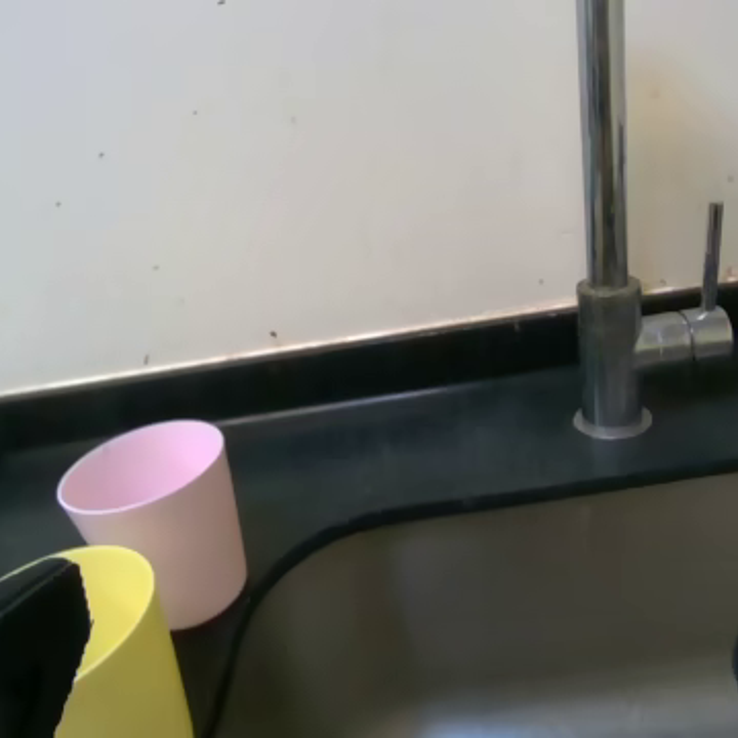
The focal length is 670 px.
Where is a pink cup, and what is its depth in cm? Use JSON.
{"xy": [165, 511], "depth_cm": 29.9}
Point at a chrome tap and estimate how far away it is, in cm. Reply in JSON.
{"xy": [626, 345], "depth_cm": 39.4}
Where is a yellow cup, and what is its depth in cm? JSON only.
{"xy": [130, 695], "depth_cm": 21.2}
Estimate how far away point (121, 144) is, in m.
0.446
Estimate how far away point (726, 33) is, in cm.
42.7
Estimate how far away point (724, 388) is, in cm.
44.7
